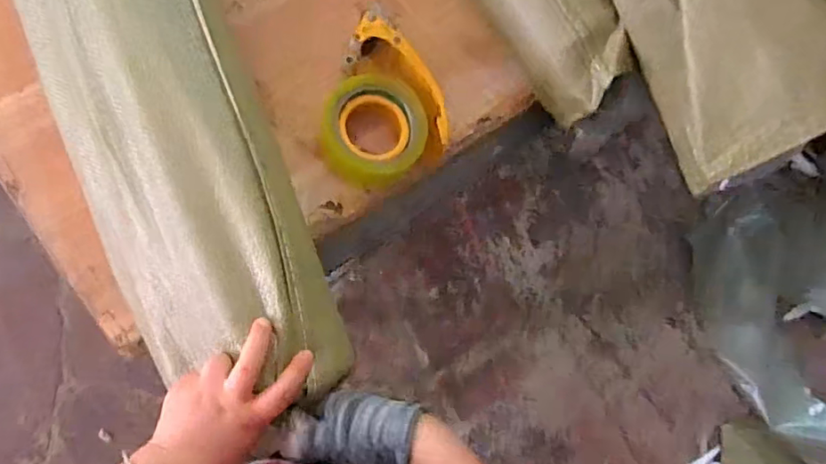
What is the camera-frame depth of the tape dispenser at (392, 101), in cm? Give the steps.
Edge pixels: (374, 14), (374, 191)
True size parallel to the image plane ≈ 17.9 cm
Size in the image = 191 − 14 = 177 px
Focal length ≈ 530 px
Distance from the camera = focal length × true size ÷ size in the image = 530 × 17.9 ÷ 177 = 53.6 cm
